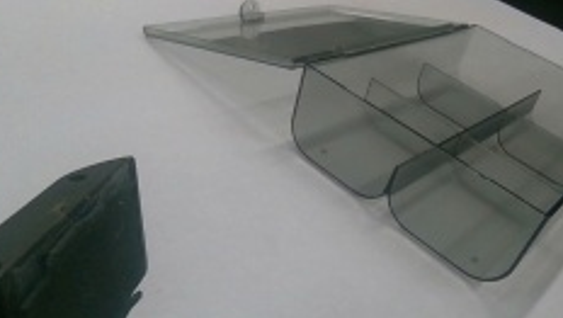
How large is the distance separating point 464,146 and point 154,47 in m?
0.187

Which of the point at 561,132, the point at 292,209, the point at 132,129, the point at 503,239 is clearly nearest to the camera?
the point at 503,239

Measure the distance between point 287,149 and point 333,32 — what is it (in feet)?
0.533

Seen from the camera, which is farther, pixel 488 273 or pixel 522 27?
pixel 522 27

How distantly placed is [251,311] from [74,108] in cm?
13.5

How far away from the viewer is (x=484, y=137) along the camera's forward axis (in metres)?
0.294

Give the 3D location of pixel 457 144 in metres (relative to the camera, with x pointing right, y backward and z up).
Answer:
(0.090, -0.264, 0.007)

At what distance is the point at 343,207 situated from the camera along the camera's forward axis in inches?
9.23

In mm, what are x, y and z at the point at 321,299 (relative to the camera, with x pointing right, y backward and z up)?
(15, -188, -51)

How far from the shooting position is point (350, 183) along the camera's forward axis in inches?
9.57

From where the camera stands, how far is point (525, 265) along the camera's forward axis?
0.228 metres

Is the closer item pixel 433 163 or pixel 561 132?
pixel 433 163

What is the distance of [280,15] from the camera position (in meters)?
0.402

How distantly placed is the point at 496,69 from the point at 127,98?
24.3 centimetres

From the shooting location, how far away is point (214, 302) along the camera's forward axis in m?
0.177

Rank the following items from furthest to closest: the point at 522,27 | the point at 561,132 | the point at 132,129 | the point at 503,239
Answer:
the point at 522,27
the point at 561,132
the point at 132,129
the point at 503,239

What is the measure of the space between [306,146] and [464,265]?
0.091m

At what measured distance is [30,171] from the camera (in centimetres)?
20.9

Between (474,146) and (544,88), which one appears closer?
(474,146)

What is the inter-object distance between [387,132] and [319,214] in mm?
46

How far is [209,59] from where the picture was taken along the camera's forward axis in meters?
0.322

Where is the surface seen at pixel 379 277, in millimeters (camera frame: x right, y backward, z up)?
(39, -202, -46)

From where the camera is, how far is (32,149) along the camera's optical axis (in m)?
0.220
